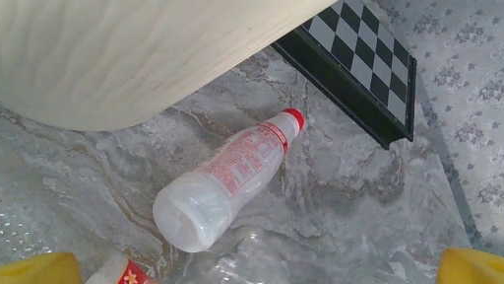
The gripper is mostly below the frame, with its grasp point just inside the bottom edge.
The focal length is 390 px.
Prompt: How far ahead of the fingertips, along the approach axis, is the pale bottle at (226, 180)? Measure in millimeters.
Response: 180 millimeters more.

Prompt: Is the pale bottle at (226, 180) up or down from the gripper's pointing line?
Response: Go down.

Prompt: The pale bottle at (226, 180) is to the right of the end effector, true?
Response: No

